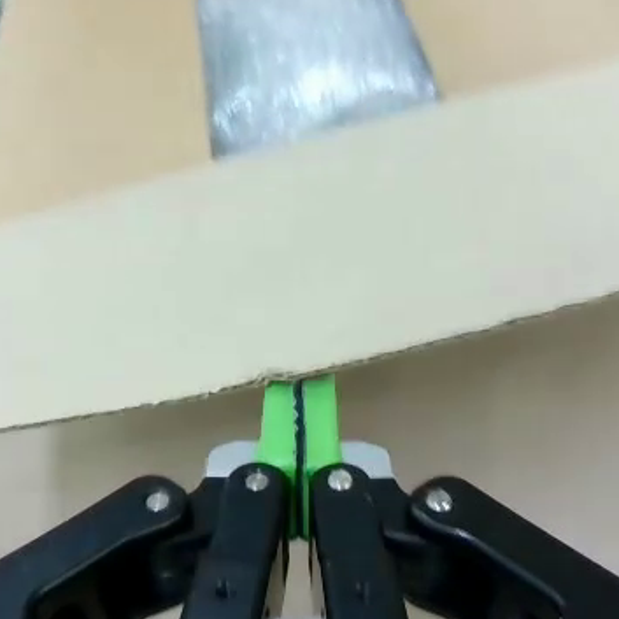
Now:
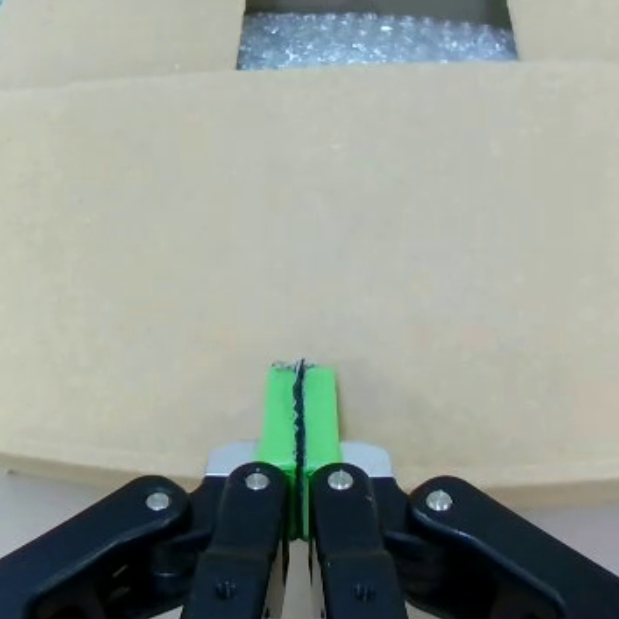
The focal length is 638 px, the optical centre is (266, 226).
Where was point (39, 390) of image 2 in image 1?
[100, 148]
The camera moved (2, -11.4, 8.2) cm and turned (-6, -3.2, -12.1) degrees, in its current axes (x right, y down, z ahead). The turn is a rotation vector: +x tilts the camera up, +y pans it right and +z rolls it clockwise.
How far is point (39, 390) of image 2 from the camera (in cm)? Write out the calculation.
In image 1: (100, 148)
Lens distortion: too large to triangulate
Depth ≈ 16.4 cm
